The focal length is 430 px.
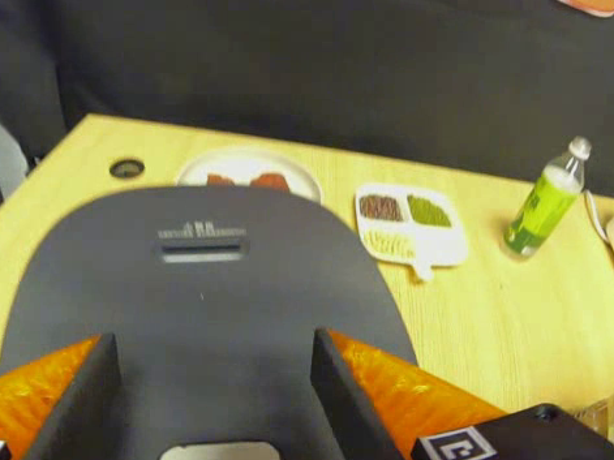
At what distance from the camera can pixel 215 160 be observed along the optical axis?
1.984 ft

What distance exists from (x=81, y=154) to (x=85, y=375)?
585 millimetres

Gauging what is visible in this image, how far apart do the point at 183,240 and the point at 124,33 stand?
59.4cm

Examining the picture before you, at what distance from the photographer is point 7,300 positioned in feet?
1.190

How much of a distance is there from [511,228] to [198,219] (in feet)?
1.598

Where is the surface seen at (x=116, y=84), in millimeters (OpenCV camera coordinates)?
(-364, -321, 701)

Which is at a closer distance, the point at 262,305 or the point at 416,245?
the point at 262,305

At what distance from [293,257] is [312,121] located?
523 mm

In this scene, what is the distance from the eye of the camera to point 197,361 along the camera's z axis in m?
0.185

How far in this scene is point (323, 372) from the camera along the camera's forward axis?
0.148m

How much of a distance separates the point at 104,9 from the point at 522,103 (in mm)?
761

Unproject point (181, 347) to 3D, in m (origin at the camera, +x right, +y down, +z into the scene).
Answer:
(-0.057, 0.066, 0.189)

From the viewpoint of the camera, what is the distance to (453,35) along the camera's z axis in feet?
1.835

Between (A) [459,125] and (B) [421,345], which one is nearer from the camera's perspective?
(B) [421,345]

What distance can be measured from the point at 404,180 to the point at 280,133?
0.247 meters

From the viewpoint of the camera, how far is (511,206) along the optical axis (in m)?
0.677

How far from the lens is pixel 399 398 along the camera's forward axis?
114 mm

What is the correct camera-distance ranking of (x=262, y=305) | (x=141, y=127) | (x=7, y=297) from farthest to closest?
(x=141, y=127)
(x=7, y=297)
(x=262, y=305)

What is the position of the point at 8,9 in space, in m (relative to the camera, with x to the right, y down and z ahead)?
(-0.600, -0.514, 0.581)

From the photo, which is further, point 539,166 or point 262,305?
point 539,166

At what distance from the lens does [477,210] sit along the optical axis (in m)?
0.650

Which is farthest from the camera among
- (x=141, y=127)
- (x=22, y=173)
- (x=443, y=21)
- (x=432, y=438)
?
(x=22, y=173)

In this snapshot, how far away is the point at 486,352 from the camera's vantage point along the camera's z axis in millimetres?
438
